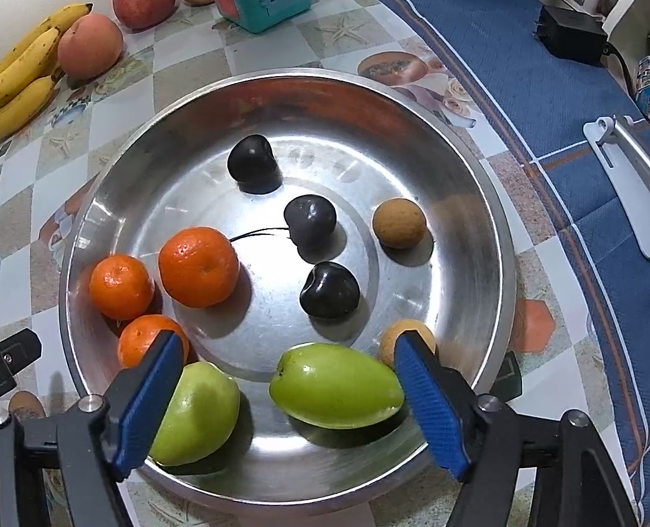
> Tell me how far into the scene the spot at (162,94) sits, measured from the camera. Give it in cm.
22.6 centimeters
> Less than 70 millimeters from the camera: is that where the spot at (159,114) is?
no
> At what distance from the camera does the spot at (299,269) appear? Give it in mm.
178 millimeters
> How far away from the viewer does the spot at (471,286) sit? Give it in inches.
5.9 inches
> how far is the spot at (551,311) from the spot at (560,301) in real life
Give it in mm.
8 millimeters
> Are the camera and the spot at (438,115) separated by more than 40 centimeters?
no
